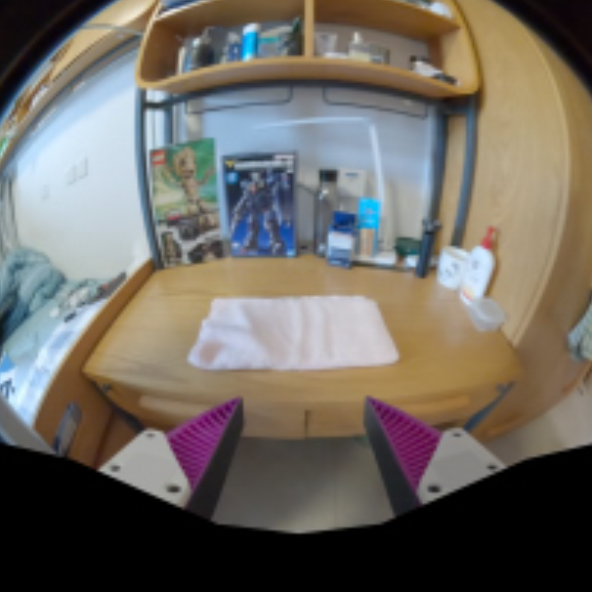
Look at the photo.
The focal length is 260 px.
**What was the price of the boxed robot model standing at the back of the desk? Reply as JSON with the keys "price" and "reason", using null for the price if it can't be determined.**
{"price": null, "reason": "I can't tell what it cost from the photo."}

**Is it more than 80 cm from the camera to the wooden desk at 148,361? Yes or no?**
no

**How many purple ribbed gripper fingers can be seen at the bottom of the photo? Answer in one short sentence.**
There are two purple ribbed gripper fingers.

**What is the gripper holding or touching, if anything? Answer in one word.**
Nothing

